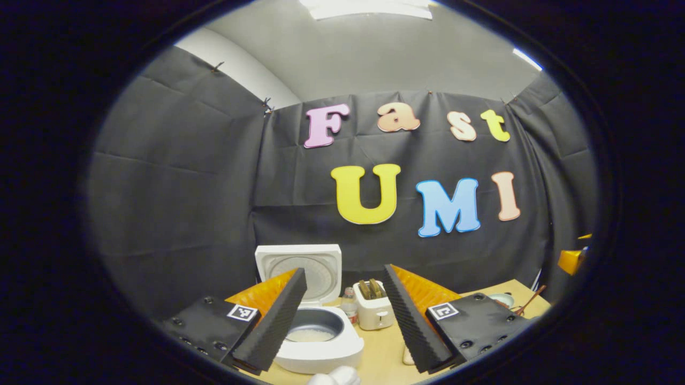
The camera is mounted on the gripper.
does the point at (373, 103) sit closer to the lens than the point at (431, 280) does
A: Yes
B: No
B
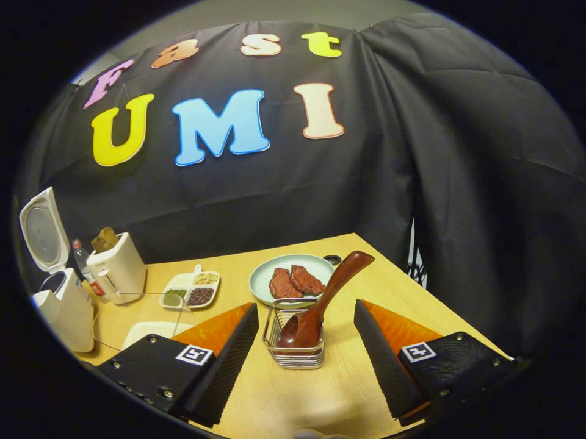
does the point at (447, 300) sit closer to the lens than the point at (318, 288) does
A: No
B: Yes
A
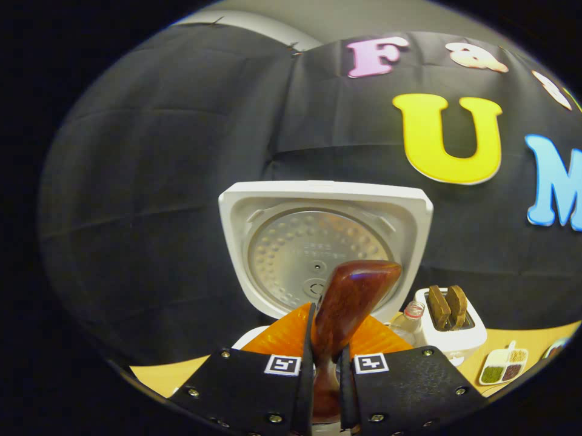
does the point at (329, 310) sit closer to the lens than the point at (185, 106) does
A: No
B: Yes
B
